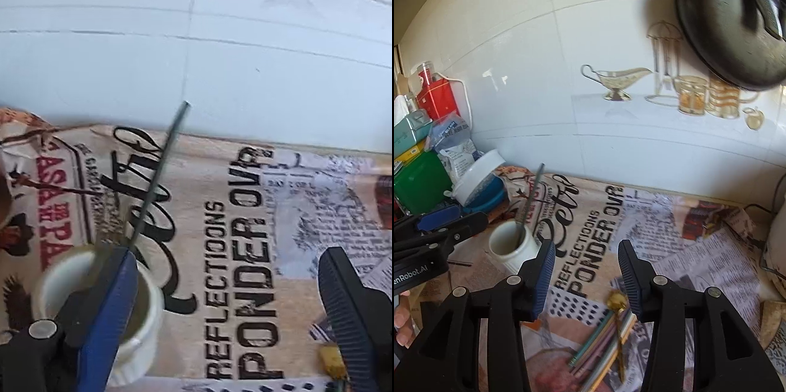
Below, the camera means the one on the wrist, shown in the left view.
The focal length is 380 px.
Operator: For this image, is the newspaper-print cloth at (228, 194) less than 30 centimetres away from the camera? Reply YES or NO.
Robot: NO.
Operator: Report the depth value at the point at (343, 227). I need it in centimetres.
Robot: 44.3 centimetres.
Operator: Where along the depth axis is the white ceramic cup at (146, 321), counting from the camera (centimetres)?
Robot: 24.9 centimetres.
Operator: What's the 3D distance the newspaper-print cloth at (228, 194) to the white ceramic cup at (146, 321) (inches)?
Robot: 9.6 inches.
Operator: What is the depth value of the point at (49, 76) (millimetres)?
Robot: 405 millimetres.
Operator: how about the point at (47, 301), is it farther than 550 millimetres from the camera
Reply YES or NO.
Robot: NO.
